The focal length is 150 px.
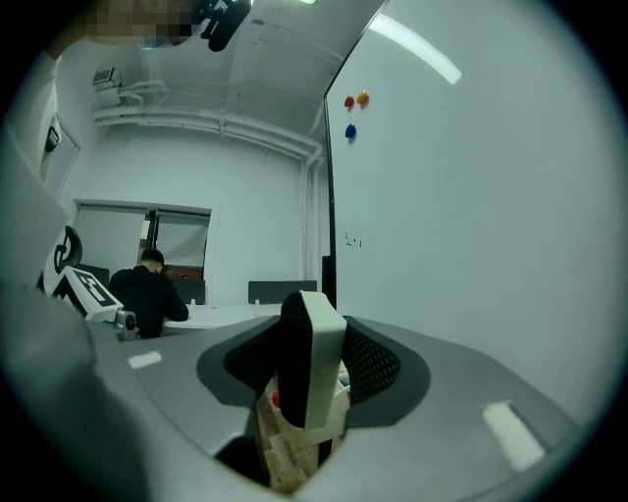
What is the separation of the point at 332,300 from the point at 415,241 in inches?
7.78

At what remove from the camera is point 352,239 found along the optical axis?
23.6 centimetres

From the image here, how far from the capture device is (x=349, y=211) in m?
0.247

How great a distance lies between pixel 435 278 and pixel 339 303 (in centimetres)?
17.8

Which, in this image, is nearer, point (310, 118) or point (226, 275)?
point (226, 275)

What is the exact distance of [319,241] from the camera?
6.504ft

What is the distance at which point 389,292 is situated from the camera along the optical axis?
0.160m

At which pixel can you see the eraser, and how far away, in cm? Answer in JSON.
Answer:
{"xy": [309, 368], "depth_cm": 7.1}

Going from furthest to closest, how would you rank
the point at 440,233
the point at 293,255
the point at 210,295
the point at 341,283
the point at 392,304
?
the point at 293,255, the point at 210,295, the point at 341,283, the point at 392,304, the point at 440,233

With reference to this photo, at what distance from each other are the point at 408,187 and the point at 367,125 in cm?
15.1

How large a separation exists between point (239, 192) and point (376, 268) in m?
1.853

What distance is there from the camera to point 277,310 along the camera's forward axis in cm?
130.1

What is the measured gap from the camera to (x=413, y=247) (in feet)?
0.443

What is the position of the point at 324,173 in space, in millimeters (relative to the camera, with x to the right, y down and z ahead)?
(168, -1174, 2171)

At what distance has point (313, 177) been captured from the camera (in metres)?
2.102

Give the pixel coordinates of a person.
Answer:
[147, 289]

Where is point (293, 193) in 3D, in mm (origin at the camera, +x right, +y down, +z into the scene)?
(-268, -742, 1941)

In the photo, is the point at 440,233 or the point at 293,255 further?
the point at 293,255

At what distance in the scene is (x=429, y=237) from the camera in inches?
4.69
